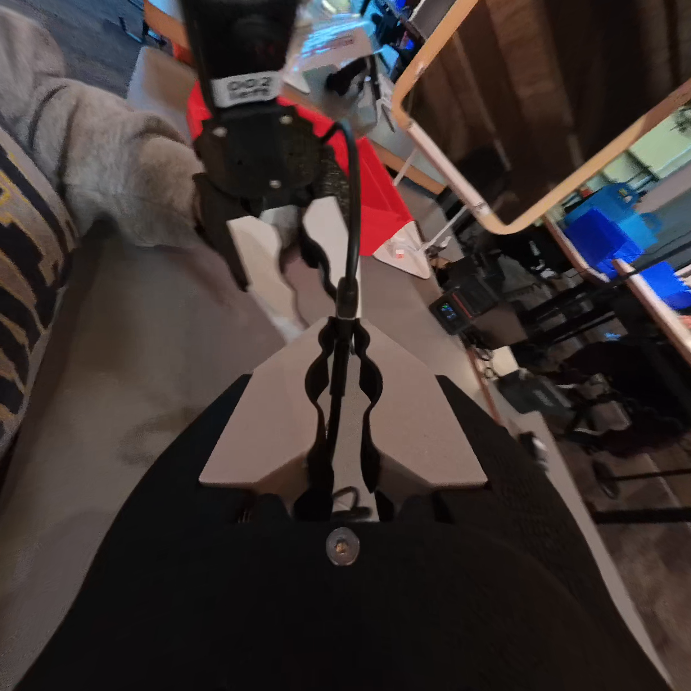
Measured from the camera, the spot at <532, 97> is 442 mm away.
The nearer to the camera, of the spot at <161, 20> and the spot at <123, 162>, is the spot at <123, 162>.
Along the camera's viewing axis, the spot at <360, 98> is 765 mm out.
